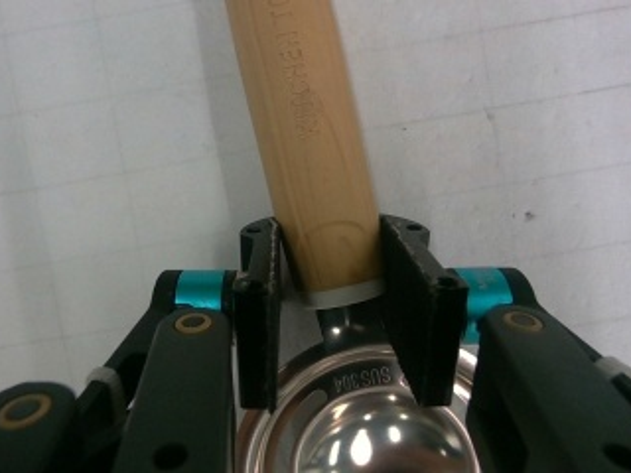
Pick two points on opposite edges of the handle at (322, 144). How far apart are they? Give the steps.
True size ≈ 1.9 cm
Edges: (262, 158), (359, 136)
Size in the image = √((359 - 262)² + (158 - 136)²) = 99 px
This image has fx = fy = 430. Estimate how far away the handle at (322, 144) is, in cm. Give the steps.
Depth = focal length × true size / size in the image = 430 × 1.9 / 99 = 8.3 cm
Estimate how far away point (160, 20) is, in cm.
10.8
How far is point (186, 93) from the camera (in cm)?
10.9
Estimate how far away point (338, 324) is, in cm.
8.9
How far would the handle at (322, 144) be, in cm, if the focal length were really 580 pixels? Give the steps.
Depth = focal length × true size / size in the image = 580 × 1.9 / 99 = 11.1 cm
